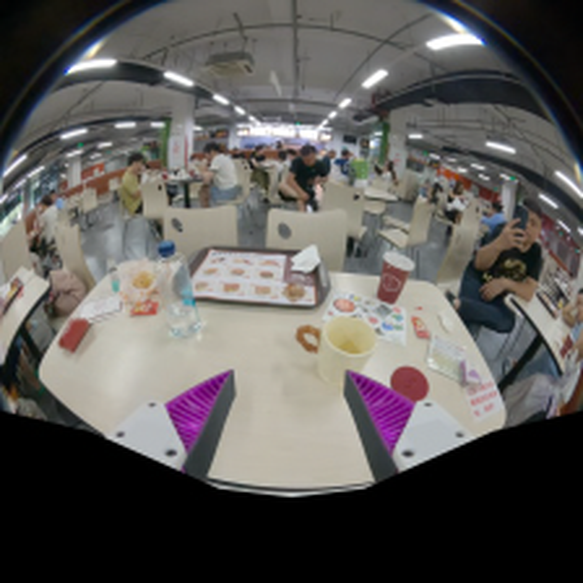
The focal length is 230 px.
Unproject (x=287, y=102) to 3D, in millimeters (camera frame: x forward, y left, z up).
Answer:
(5387, 172, 6004)

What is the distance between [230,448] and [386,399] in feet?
0.92

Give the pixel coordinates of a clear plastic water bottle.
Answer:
(183, 300)

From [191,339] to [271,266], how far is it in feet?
1.13

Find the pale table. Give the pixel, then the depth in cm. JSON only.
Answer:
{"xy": [261, 391], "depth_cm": 36.0}

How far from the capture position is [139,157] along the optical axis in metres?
1.87

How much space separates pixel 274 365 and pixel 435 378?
0.34 m

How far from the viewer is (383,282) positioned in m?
0.58

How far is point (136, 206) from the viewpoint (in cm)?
202.2

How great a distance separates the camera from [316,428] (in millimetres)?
310

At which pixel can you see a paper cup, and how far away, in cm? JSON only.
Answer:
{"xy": [394, 279], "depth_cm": 55.2}

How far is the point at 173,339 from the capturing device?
0.43m

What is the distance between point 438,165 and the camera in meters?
5.87

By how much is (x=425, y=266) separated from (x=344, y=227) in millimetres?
2361

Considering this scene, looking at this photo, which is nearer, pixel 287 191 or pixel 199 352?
pixel 199 352

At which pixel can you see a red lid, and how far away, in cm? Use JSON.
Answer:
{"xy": [409, 383], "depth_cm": 37.9}

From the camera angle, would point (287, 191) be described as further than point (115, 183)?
No

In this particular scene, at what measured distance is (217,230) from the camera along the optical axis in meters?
0.88

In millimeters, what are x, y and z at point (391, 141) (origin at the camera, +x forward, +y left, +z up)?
(5260, -2974, 4470)

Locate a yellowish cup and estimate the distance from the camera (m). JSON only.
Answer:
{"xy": [350, 344], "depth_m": 0.402}

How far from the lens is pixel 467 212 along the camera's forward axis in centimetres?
261.5

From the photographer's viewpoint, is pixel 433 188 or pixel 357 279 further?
pixel 433 188
